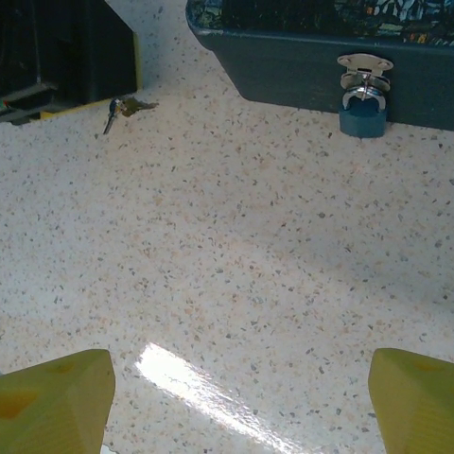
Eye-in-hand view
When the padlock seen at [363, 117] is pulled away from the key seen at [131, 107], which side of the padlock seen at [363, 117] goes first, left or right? right
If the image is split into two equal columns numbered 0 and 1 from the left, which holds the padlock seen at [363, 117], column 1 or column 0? column 1
